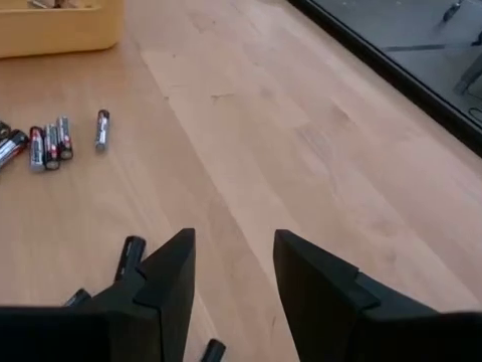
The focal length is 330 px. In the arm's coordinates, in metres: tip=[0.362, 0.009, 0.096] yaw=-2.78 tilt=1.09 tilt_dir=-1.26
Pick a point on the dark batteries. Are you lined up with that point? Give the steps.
Dark batteries: at (129, 250)
Spot straight below the gripper: (207, 337)
Gap right in the image ≈ -0.050 m
Gap up in the image ≈ 0.046 m
Image right, in the arm's axes = (cos(yaw), sin(yaw)) = (cos(-2.78), sin(-2.78)) = (-0.935, -0.354)
Image up, in the arm's axes = (-sin(yaw), cos(yaw)) = (0.354, -0.935)
Move = gap right * image right + gap up * image up = -0.050 * (-0.935, -0.354) + 0.046 * (0.354, -0.935) = (0.063, -0.025) m
Goal = tip + move = (0.362, 0.009) + (0.063, -0.025) = (0.425, -0.016) m
Length of the move = sqrt(0.063^2 + (-0.025)^2) = 0.068 m
Lined up (within 0.02 m)? 0.068 >= 0.02, so no
